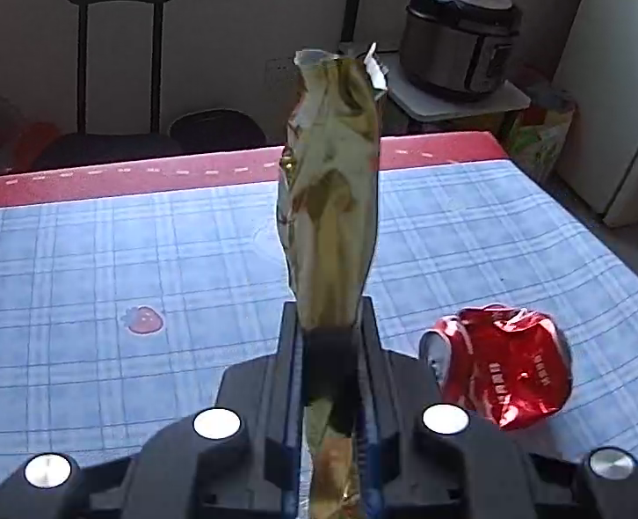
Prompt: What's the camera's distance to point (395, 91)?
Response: 1.218 m

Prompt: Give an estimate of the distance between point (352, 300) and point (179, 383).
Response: 0.271 m

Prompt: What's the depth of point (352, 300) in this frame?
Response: 0.103 m

